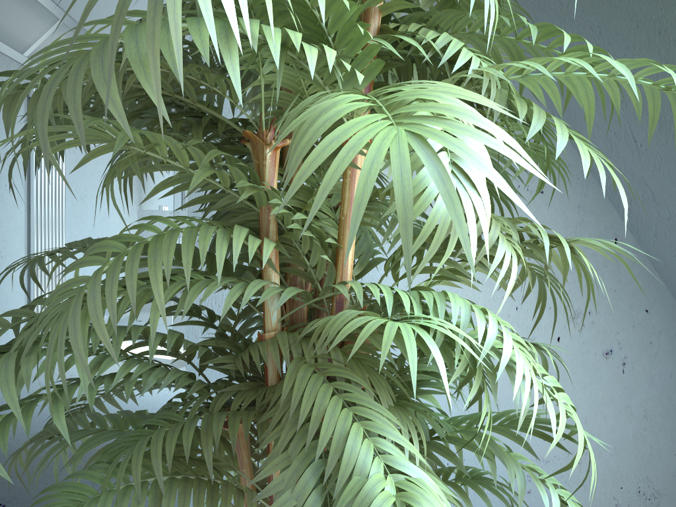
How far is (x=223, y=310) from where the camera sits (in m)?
0.69

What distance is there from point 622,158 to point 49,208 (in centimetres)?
173

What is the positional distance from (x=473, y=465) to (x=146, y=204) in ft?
4.45

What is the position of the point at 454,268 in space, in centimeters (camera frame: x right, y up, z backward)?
(17, -2, -83)

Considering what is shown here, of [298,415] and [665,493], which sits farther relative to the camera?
[665,493]

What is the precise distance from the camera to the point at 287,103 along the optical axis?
764mm

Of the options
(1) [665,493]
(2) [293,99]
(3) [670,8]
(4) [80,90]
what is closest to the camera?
(4) [80,90]

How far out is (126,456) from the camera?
0.65m

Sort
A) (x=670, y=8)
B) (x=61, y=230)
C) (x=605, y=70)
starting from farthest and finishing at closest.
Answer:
(x=61, y=230), (x=670, y=8), (x=605, y=70)

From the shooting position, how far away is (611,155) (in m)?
1.73

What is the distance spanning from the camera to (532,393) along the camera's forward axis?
1927 millimetres

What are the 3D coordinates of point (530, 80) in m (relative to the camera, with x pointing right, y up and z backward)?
(0.25, 0.22, -0.76)

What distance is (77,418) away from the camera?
807 mm

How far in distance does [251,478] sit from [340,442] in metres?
0.34

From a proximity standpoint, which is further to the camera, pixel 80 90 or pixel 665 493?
pixel 665 493

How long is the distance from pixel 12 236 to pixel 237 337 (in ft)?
4.30

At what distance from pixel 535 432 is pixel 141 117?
67cm

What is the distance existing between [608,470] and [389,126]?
6.51 ft

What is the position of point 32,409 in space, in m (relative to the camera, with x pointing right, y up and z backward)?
(-0.32, -0.16, -0.62)

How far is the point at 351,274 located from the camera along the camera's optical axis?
0.76 meters

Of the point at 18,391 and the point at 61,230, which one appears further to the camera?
the point at 61,230

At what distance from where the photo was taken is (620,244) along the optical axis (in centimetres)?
192

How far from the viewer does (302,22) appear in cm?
66
